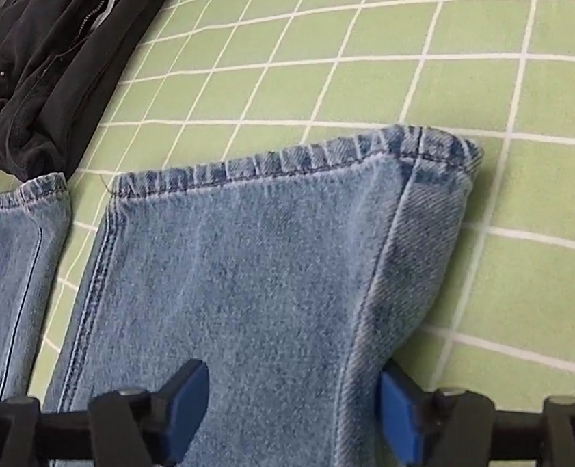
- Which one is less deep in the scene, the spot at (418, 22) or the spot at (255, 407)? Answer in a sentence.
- The spot at (255, 407) is the nearer one.
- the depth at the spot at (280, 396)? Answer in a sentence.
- It's roughly 6.6 inches from the lens.
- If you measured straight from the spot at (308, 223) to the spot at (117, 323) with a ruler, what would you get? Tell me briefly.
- 4.9 inches
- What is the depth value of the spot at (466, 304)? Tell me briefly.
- Close to 6.2 inches.
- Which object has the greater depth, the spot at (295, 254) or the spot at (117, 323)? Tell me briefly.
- The spot at (117, 323), by depth.
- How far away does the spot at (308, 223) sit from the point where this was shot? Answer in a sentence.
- That's 7.4 inches.
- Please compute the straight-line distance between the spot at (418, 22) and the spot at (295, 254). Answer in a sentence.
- I get 5.1 inches.
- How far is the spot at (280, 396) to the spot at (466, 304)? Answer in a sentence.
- That's roughly 2.7 inches.
